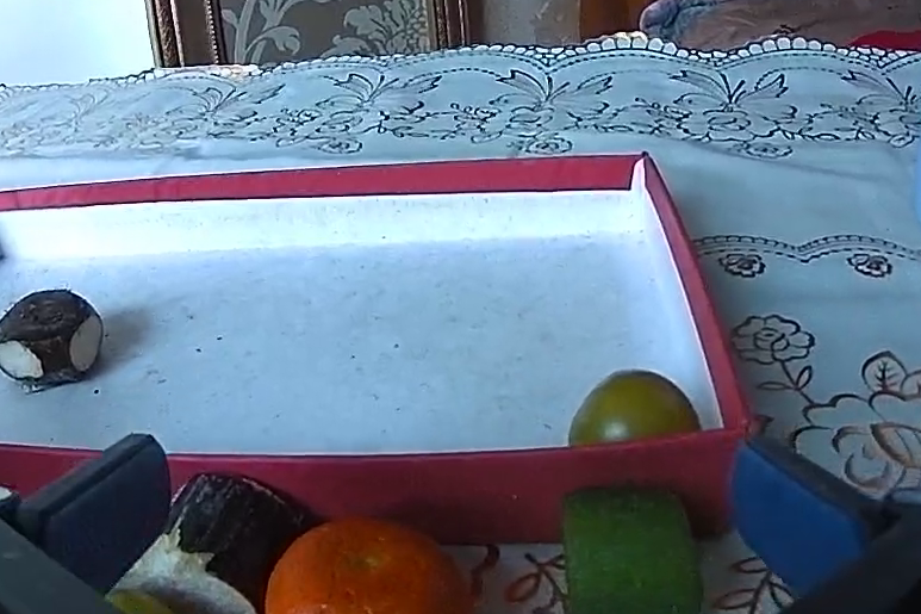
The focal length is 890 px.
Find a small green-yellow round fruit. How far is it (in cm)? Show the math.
Pixel: (632, 405)
Edge pixels: (577, 411), (687, 398)
Apparent size = √((687 − 577)² + (411 − 398)²) = 111 px
True size ≈ 2.8 cm
Depth = focal length × true size / apparent size = 890 × 2.8 / 111 = 22.5 cm
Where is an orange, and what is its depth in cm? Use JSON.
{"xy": [367, 599], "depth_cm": 16.7}
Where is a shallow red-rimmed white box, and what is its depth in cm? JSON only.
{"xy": [367, 340], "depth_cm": 31.1}
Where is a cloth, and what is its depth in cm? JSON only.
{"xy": [771, 130], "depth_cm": 49.3}
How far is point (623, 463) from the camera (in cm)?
19.7
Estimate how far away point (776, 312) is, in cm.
30.5
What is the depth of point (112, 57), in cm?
95.6
